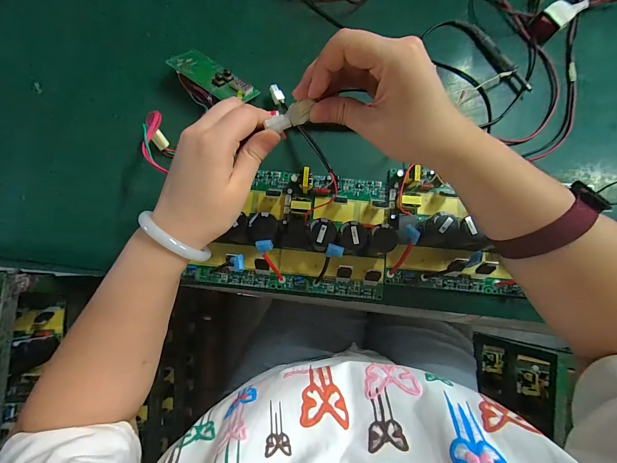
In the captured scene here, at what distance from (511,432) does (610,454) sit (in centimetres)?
5.4

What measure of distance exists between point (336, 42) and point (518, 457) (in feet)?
0.960

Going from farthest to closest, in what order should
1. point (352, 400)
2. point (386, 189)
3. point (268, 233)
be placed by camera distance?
point (386, 189) > point (268, 233) > point (352, 400)

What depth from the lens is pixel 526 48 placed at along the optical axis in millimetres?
396

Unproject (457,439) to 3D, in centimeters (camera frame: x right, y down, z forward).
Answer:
(10.0, 14.0, 20.8)

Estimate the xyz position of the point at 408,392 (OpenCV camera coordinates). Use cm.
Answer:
(8.0, 12.9, 24.8)

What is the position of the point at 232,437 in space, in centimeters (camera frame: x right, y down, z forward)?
(-5.4, 14.6, 21.9)

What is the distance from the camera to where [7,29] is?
40.3 centimetres

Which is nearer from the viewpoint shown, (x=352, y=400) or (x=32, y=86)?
(x=352, y=400)

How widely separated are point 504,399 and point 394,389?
65.2cm

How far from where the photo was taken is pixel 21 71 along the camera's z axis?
1.293 feet

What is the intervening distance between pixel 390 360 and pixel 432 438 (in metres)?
0.293

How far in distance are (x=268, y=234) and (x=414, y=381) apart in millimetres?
186

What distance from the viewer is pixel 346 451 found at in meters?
0.227

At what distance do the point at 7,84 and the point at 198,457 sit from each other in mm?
486

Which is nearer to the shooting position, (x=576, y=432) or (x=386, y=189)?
(x=576, y=432)

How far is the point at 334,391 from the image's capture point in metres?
0.255

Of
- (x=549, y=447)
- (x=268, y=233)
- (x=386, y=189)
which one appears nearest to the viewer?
(x=549, y=447)

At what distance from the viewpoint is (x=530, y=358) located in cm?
70.2

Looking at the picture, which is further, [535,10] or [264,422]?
[535,10]

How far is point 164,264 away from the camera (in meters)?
0.243

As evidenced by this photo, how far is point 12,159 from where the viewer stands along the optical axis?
385mm

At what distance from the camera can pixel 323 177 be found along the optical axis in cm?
37.4
